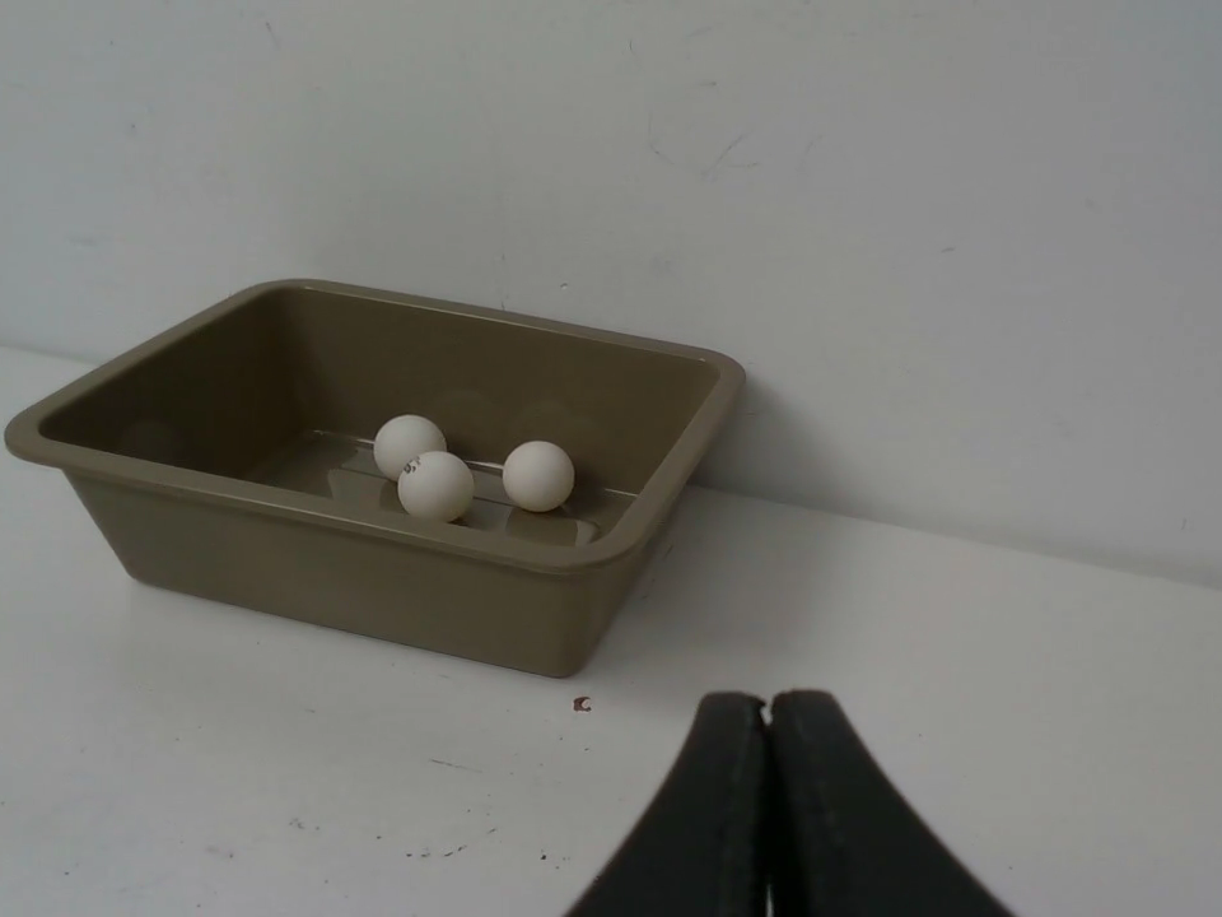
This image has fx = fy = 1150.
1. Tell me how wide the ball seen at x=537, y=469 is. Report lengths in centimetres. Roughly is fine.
4 cm
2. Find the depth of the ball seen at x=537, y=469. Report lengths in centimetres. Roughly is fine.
65 cm
